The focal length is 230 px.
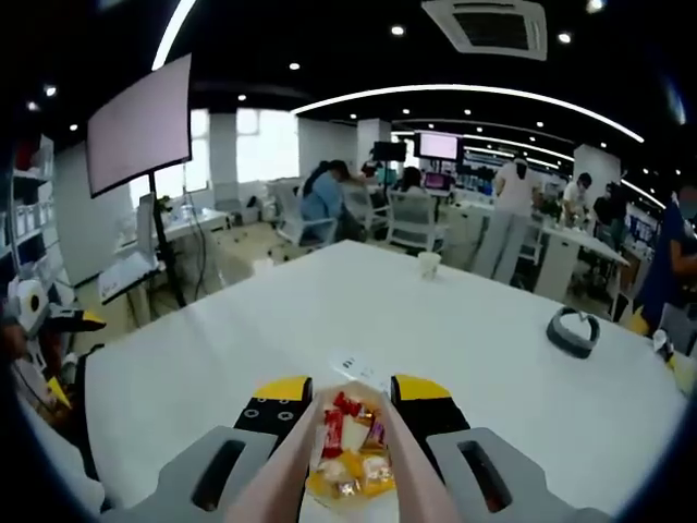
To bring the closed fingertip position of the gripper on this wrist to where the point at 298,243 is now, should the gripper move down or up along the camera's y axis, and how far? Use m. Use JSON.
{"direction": "up", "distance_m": 0.270}

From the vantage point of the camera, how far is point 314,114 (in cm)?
480.5

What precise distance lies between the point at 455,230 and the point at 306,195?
1.556 metres

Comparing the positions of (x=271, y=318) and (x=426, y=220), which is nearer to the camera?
(x=271, y=318)

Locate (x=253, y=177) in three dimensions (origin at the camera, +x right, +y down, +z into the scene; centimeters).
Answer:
(-212.4, -198.7, 435.5)

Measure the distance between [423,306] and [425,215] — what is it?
1486 mm

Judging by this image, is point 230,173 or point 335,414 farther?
point 230,173

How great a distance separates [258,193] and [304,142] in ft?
5.699

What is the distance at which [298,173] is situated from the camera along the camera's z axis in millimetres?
5172

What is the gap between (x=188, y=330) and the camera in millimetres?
466

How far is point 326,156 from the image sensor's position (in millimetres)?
5478

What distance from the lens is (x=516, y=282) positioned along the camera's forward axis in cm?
209.6

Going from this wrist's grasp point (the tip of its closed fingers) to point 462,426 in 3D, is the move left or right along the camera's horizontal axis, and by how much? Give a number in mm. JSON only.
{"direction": "right", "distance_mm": 25}

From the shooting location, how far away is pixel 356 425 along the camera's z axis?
288 millimetres

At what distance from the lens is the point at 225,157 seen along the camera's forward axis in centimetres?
377.3

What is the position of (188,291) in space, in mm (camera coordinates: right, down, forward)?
(-1741, 234, 2012)

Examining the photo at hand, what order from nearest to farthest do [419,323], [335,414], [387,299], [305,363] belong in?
[335,414] < [305,363] < [419,323] < [387,299]

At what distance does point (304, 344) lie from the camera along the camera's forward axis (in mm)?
464

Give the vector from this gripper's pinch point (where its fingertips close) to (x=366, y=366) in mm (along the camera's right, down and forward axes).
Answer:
(16, 130, 285)

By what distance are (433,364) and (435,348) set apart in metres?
0.049

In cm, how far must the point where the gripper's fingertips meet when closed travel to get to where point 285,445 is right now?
8.4

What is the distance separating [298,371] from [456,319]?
39.8 cm

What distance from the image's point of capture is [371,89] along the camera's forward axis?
309.3 cm

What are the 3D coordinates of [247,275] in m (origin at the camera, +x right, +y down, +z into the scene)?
(-1.172, 0.063, 2.410)

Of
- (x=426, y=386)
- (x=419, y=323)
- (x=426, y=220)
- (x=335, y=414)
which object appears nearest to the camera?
(x=426, y=386)

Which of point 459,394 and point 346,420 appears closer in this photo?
point 346,420

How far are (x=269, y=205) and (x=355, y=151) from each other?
10.718 feet
